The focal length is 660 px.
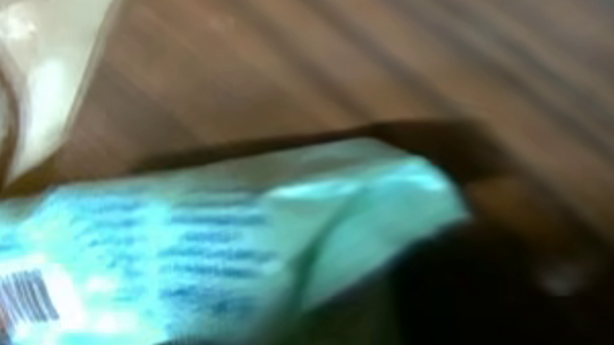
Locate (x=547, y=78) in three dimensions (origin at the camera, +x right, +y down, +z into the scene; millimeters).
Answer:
(29, -11, 76)

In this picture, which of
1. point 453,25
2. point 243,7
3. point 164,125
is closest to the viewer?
point 453,25

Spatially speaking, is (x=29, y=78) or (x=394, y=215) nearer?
(x=394, y=215)

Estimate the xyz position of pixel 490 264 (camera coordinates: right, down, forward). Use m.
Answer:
(0.026, 0.013, 0.091)

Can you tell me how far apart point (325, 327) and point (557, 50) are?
0.149 feet

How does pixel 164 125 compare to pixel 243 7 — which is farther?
pixel 164 125

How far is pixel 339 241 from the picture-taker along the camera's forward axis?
8.5 cm

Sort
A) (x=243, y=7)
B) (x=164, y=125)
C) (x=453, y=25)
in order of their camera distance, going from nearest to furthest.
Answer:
1. (x=453, y=25)
2. (x=243, y=7)
3. (x=164, y=125)

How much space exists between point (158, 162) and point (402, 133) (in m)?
0.059

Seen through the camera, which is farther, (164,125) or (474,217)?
(164,125)

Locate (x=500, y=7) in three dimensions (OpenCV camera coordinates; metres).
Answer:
(0.023, -0.020, 0.076)

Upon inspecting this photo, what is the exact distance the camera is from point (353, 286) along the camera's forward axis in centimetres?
8.9

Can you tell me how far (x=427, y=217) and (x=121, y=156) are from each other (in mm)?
77

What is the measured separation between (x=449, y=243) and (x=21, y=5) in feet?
0.278

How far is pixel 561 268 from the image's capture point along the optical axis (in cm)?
8.4

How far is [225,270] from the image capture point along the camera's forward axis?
89mm

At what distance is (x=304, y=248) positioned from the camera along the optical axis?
0.085m

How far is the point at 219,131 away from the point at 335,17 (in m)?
0.035

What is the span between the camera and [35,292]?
129 mm

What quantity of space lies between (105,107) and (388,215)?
0.251 feet

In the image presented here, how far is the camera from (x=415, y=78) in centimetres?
8.8

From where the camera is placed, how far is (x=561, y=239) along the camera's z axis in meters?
0.083

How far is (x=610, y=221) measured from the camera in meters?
0.077
